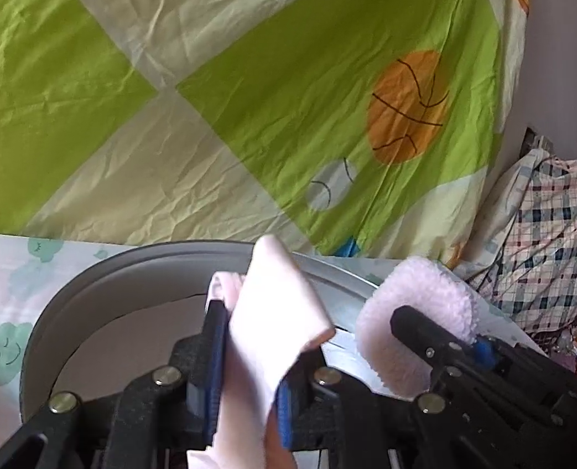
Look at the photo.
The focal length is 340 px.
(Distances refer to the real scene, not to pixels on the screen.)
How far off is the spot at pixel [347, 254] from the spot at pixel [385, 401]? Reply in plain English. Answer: Straight-line distance, the spot at pixel [385, 401] to the spot at pixel [347, 254]: 0.403 m.
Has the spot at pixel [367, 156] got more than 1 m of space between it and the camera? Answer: No
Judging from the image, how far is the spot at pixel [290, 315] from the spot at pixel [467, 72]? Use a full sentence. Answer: Between the spot at pixel [290, 315] and the spot at pixel [467, 72], the distance is 0.476 m.
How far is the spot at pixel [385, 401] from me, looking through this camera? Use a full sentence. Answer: Seen from the camera, the spot at pixel [385, 401] lies at a depth of 0.078 m.
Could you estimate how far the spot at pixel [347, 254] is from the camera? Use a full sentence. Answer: Seen from the camera, the spot at pixel [347, 254] lies at a depth of 0.477 m.
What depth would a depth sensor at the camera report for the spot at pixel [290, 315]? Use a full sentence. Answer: The spot at pixel [290, 315] lies at roughly 0.091 m from the camera.
